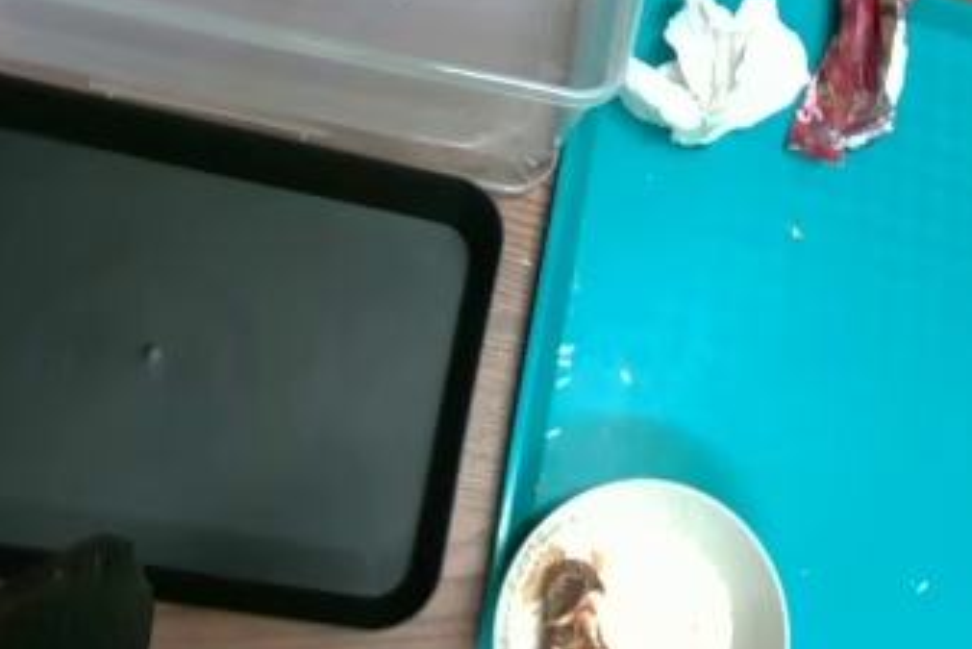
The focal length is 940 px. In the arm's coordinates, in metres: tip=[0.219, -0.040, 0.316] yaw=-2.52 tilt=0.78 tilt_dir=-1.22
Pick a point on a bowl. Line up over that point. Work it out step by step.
Bowl: at (633, 503)
Spot straight below the gripper: (398, 544)
Offset right in the image ≈ 0.099 m
Offset up in the image ≈ 0.018 m
Image right, in the arm's axes = (cos(yaw), sin(yaw)) = (cos(-2.52), sin(-2.52)) = (-0.813, -0.582)
Image up, in the arm's axes = (-sin(yaw), cos(yaw)) = (0.582, -0.813)
Move = offset right × image right + offset up × image up = 0.099 × (-0.813, -0.582) + 0.018 × (0.582, -0.813) = (-0.070, -0.072) m
Goal = tip + move = (0.219, -0.040) + (-0.070, -0.072) = (0.149, -0.112) m
Length of the move = √((-0.070)² + (-0.072)²) = 0.100 m
Lined up before the move (within 0.02 m)? 0.100 ≥ 0.02, so no
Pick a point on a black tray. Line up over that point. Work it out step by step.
Black tray: at (99, 315)
Spot straight below the gripper: (398, 544)
Offset right in the image ≈ -0.130 m
Offset up in the image ≈ 0.090 m
Image right, in the arm's axes = (cos(yaw), sin(yaw)) = (cos(-2.52), sin(-2.52)) = (-0.813, -0.582)
Image up, in the arm's axes = (-sin(yaw), cos(yaw)) = (0.582, -0.813)
Move = offset right × image right + offset up × image up = -0.130 × (-0.813, -0.582) + 0.090 × (0.582, -0.813) = (0.158, 0.002) m
Goal = tip + move = (0.219, -0.040) + (0.158, 0.002) = (0.377, -0.038) m
Length of the move = √(0.158² + 0.002²) = 0.158 m
Lined up before the move (within 0.02 m)? 0.158 ≥ 0.02, so no
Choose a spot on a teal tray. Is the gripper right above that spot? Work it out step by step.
Teal tray: at (817, 350)
Spot straight below the gripper: (398, 544)
Offset right in the image ≈ 0.197 m
Offset up in the image ≈ 0.094 m
Image right, in the arm's axes = (cos(yaw), sin(yaw)) = (cos(-2.52), sin(-2.52)) = (-0.813, -0.582)
Image up, in the arm's axes = (-sin(yaw), cos(yaw)) = (0.582, -0.813)
Move = offset right × image right + offset up × image up = 0.197 × (-0.813, -0.582) + 0.094 × (0.582, -0.813) = (-0.105, -0.191) m
Goal = tip + move = (0.219, -0.040) + (-0.105, -0.191) = (0.114, -0.231) m
Length of the move = √((-0.105)² + (-0.191)²) = 0.218 m
Lined up (within 0.02 m)? 0.218 ≥ 0.02, so no
